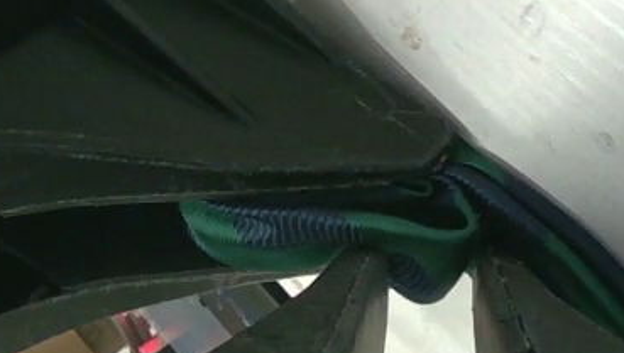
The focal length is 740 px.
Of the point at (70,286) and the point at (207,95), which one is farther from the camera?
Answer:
The point at (70,286)
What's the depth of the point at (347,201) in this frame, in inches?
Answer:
5.4 in
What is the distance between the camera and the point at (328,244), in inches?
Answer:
5.4 in
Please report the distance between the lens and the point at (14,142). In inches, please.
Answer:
4.9 in
